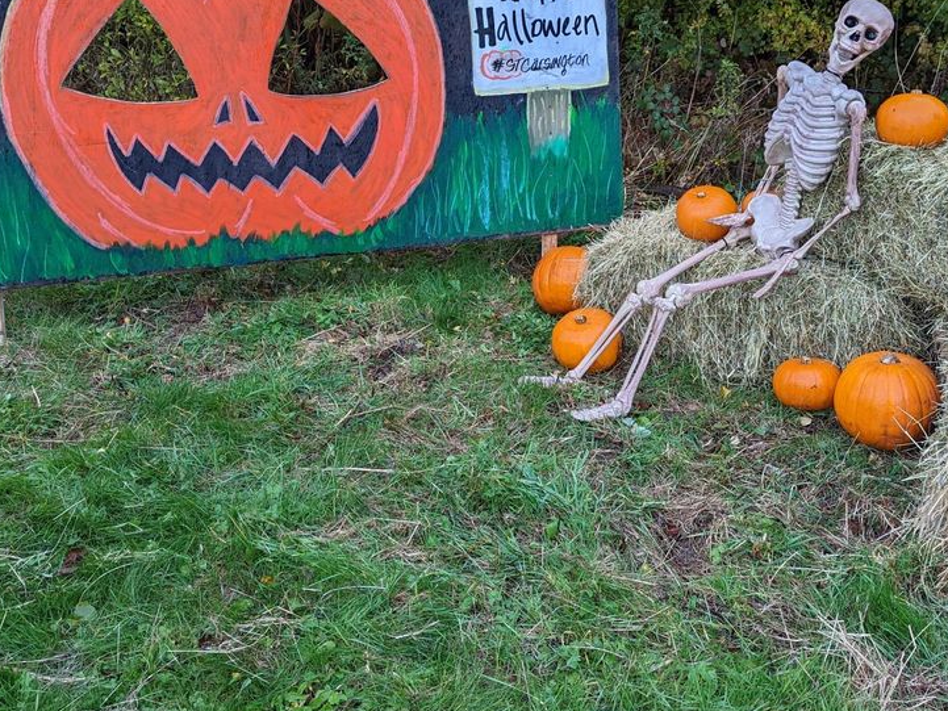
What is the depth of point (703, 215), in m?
3.871
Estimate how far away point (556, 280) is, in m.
4.340
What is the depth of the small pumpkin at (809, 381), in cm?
341.2
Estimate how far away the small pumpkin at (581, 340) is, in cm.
379.5
